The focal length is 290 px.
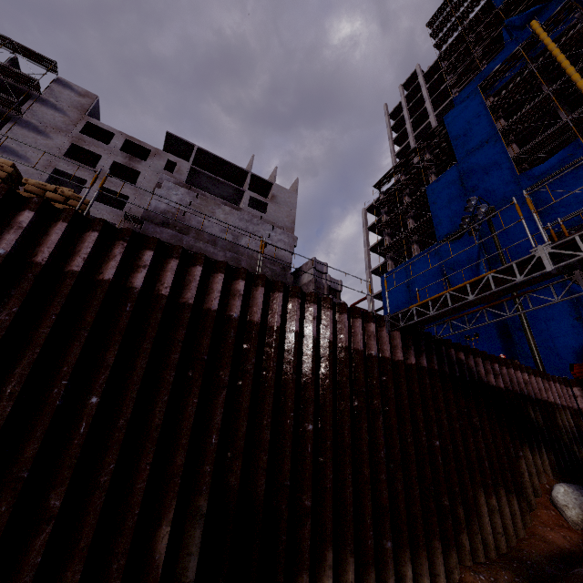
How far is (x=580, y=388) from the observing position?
1280cm

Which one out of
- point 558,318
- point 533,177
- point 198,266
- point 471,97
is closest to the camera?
point 198,266

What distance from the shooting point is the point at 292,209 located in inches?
1753

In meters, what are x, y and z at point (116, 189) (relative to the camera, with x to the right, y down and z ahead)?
(-19.02, -11.02, 31.62)

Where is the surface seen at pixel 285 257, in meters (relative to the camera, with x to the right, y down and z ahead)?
(-0.18, -1.01, 8.64)

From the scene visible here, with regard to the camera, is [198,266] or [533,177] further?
[533,177]

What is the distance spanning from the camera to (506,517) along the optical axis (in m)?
7.95

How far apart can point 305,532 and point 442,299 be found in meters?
5.73

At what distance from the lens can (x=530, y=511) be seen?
8.62m

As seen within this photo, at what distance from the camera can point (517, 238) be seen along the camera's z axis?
22844 mm

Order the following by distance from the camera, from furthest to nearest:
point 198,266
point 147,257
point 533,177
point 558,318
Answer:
1. point 533,177
2. point 558,318
3. point 198,266
4. point 147,257

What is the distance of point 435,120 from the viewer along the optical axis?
4462cm

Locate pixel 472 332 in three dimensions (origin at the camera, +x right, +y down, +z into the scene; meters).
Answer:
(14.78, 3.39, 23.83)

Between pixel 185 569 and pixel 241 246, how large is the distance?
6207 millimetres

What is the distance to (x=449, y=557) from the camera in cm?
662

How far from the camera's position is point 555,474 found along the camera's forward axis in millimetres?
9906

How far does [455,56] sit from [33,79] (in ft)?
175

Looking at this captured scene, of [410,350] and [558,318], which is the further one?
[558,318]

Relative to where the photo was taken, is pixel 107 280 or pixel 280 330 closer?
pixel 107 280

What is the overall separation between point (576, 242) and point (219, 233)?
764 centimetres

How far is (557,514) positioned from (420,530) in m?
5.36

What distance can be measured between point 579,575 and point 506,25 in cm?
5195

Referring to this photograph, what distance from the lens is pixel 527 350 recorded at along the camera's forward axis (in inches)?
790
